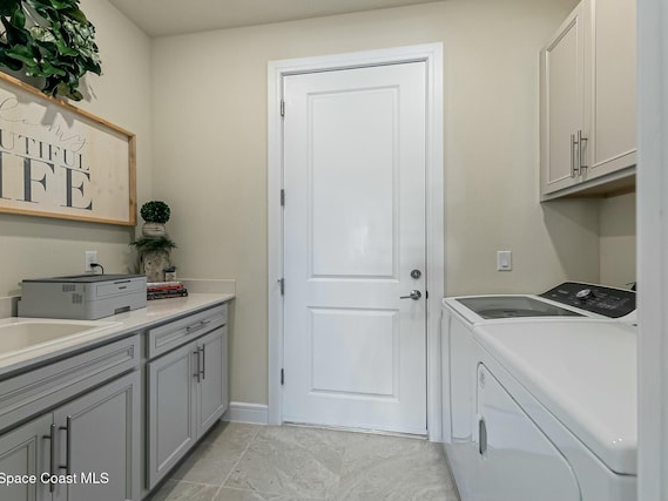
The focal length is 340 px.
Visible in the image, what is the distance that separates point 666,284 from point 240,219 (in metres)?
2.20

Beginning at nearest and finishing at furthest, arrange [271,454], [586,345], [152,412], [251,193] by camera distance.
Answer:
[586,345] < [152,412] < [271,454] < [251,193]

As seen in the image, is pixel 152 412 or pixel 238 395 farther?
pixel 238 395

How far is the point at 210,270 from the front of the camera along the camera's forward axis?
91.9 inches

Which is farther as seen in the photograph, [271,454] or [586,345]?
[271,454]

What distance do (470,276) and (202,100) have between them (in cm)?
213

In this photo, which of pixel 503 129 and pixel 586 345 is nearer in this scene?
pixel 586 345

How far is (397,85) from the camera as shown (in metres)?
2.13

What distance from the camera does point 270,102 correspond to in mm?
2246

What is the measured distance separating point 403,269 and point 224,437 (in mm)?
1517

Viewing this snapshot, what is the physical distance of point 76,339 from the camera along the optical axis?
1141 mm

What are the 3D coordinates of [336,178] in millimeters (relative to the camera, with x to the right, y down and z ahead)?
(13, -460, 2197)

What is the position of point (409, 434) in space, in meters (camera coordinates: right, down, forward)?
(0.46, 1.13, 2.11)

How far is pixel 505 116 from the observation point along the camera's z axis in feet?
6.73

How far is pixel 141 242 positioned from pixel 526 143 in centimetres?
242

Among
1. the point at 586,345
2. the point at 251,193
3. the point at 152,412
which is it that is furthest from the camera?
the point at 251,193

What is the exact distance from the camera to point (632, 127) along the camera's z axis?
1251 millimetres

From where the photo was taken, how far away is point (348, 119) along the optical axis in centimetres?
218

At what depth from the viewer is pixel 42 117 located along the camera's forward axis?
160cm

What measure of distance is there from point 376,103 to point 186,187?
1.41 metres

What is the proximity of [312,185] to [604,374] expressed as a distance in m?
1.77

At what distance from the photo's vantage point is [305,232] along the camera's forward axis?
2.23 metres

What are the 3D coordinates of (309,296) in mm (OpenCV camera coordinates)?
(-164, 301, 2237)
